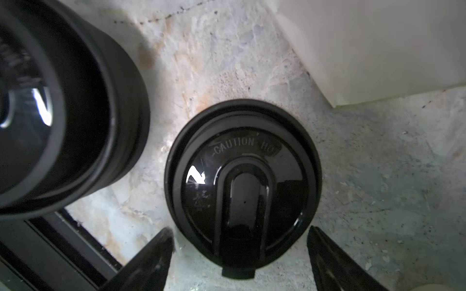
For the TCP to aim directly at the round black plastic lid @ (x=242, y=186), the required in-plane correction is 2 millimetres right and 32 millimetres up.
The round black plastic lid @ (x=242, y=186) sits 84 millimetres from the camera.
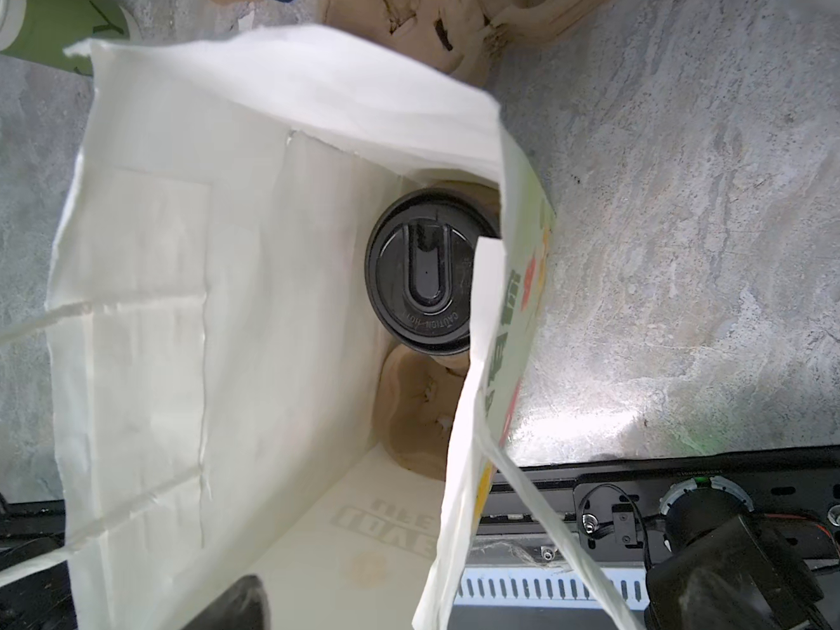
The brown cardboard carrier @ (x=414, y=402) sits 369 millimetres from the camera.
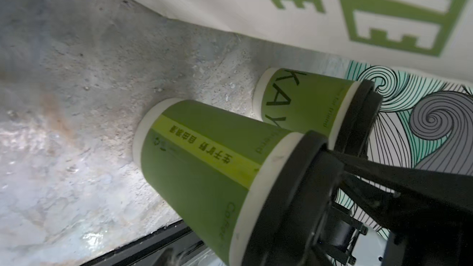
The black lid @ (x=280, y=209) sits 105 millimetres from the camera.
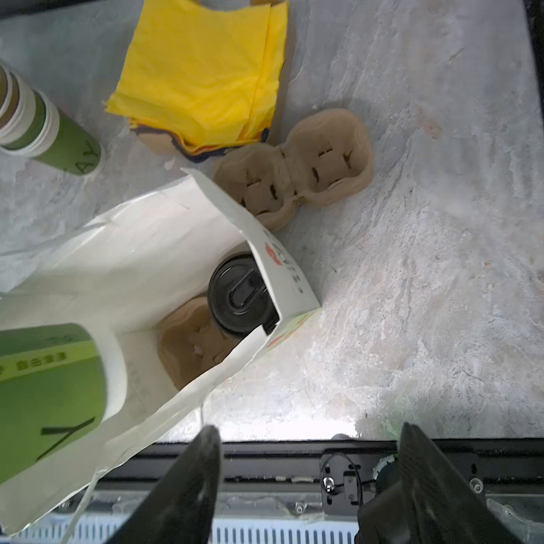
The spare brown carrier @ (x=299, y=164) sits 409 millimetres from the camera.
